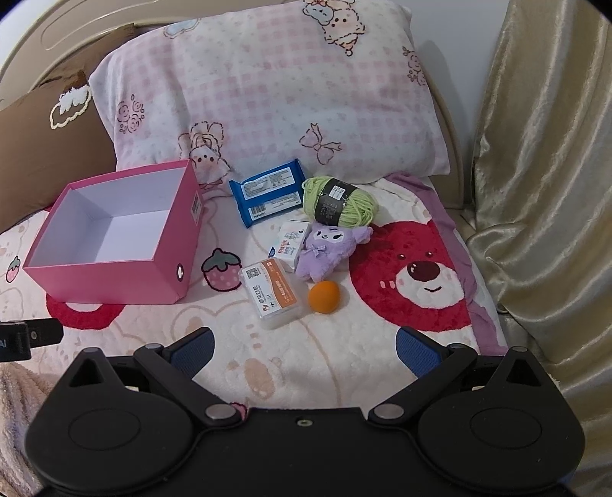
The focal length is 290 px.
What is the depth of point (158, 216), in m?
0.49
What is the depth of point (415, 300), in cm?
37.4
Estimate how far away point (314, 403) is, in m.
0.30
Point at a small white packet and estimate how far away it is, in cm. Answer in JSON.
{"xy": [291, 239], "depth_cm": 43.0}
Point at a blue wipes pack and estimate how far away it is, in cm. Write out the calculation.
Location: (270, 193)
Edge pixels: (263, 172), (278, 213)
Size in pixels = √((278 - 263)² + (213 - 172)²) = 44 px
Physical size ≈ 7.5 cm
Distance = focal length × physical size / size in pixels = 290 × 7.5 / 44 = 49.4 cm
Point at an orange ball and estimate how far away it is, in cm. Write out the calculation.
Location: (324, 297)
Edge pixels: (307, 297), (341, 297)
Size in pixels = 341 - 307 = 34 px
Physical size ≈ 4.4 cm
Distance = focal length × physical size / size in pixels = 290 × 4.4 / 34 = 37.5 cm
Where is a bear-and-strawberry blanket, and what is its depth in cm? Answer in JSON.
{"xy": [344, 344], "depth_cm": 34.5}
